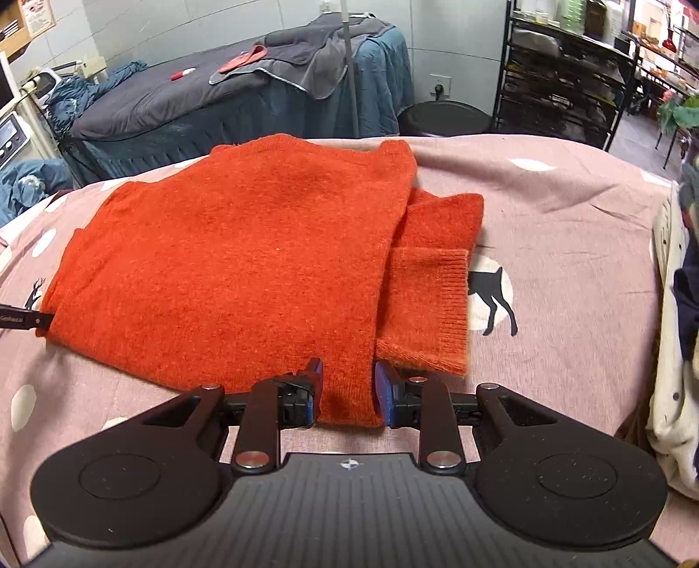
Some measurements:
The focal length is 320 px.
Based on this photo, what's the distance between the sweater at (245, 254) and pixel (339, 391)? Approximately 152 mm.
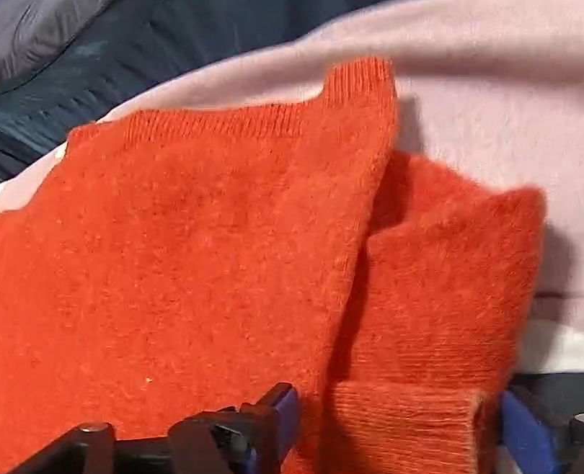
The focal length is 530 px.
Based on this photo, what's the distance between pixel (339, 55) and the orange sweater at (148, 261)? Approximately 142 mm.
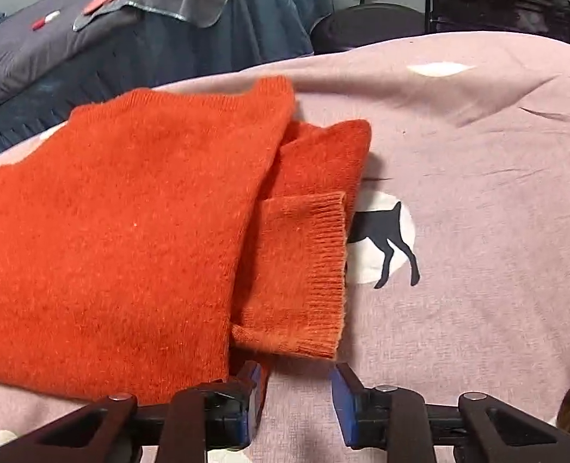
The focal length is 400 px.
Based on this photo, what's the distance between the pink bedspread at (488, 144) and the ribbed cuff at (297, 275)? Approximately 159 mm.
